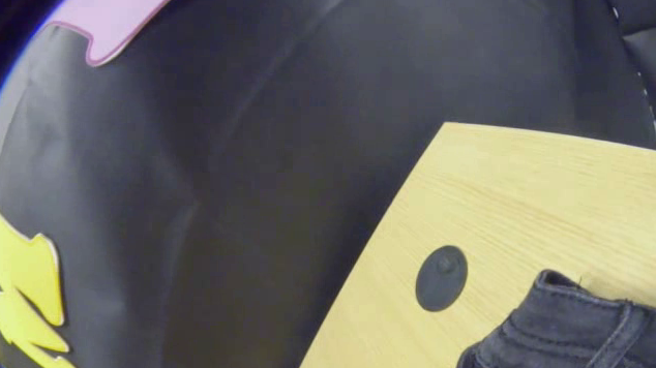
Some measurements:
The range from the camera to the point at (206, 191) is 0.302 metres.
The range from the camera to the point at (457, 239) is 0.214 metres.
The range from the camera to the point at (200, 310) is 0.322 metres.
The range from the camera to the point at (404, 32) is 0.312 metres.
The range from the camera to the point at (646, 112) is 0.398 metres.
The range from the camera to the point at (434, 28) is 0.313 metres.
